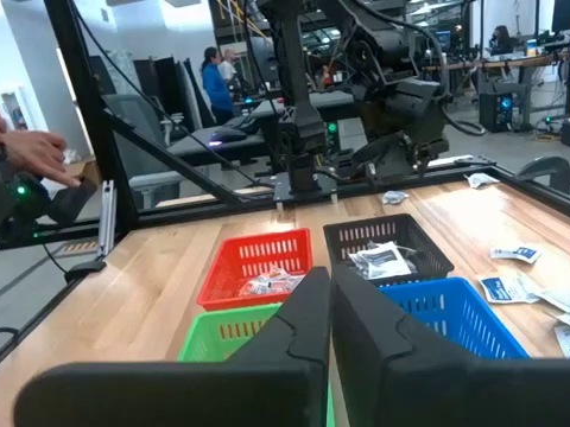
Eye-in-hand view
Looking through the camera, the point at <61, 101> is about 15.6 feet away.
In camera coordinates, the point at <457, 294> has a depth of 1.1 feet.
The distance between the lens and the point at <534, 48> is 11.9 feet.
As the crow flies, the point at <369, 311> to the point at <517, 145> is 14.0 feet.
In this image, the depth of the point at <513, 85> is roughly 14.1 feet.
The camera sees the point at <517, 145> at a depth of 12.0 feet.
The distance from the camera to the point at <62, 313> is 1.7 feet.
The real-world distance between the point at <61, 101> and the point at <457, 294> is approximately 18.0 feet.
